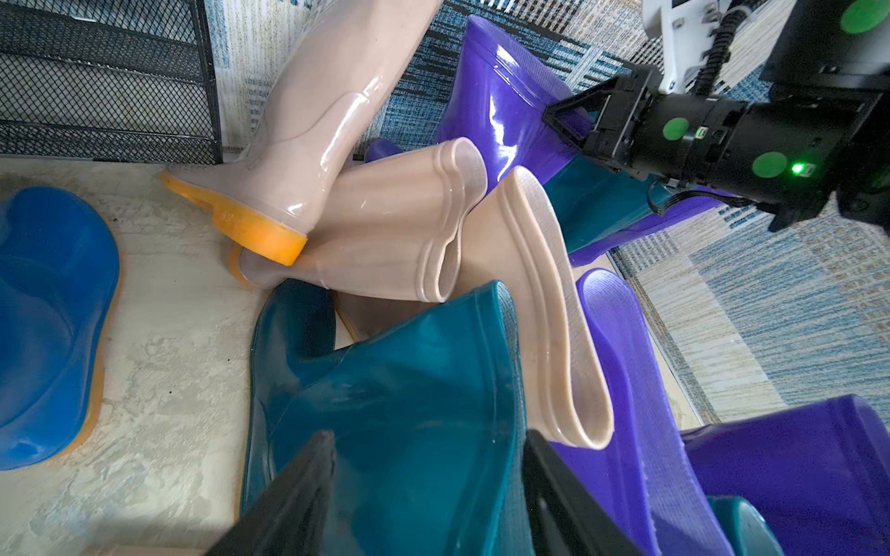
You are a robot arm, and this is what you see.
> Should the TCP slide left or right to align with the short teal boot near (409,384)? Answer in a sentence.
The short teal boot near (409,384) lies to the gripper's left.
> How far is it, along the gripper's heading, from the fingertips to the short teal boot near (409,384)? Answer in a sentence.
Looking down the gripper's axis, the fingertips are behind the short teal boot near (409,384) by 3.7 inches.
